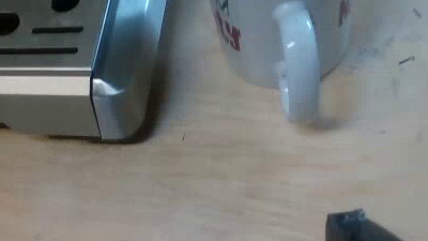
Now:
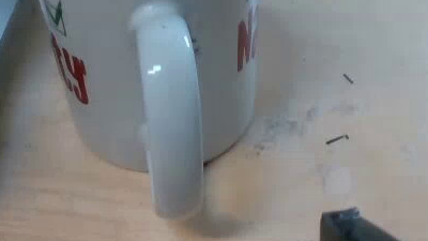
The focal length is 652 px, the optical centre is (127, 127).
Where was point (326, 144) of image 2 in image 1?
[399, 64]
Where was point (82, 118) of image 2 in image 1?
[233, 56]
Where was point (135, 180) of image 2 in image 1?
[268, 94]
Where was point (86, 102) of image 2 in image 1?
[238, 50]
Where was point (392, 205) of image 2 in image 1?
out of view
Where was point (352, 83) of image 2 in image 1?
[420, 16]
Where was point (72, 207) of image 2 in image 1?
[229, 113]
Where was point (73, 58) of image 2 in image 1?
[232, 27]
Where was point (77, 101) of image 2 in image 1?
[231, 48]
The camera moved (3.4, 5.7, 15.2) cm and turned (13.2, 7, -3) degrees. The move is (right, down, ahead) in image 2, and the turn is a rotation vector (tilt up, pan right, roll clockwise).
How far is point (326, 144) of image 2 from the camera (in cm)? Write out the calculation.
Match in image 1: (399, 64)
Lens distortion: small
Without the rotation = (399, 64) rotated by (-13.2, -7, 3) degrees = (310, 226)
Parallax in y = 226 - 144 = 82 px
Pixels from centre = 226 - 127 = 99 px
Depth = (focal length * move down - pixels from centre * move ahead) / parallax = (652 * 5.7 - 99 * 15.2) / 82 = (3716.4 - 1504.8) / 82 = 2211.6 / 82 = 27.0 cm
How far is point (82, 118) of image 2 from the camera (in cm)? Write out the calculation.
Match in image 1: (233, 56)
Lens distortion: small
Without the rotation = (233, 56) rotated by (-13.2, -7, 3) degrees = (152, 210)
Parallax in y = 210 - 118 = 92 px
Pixels from centre = 210 - 127 = 83 px
Depth = (focal length * move down - pixels from centre * move ahead) / parallax = (652 * 5.7 - 83 * 15.2) / 92 = (3716.4 - 1261.6) / 92 = 2454.8 / 92 = 26.7 cm
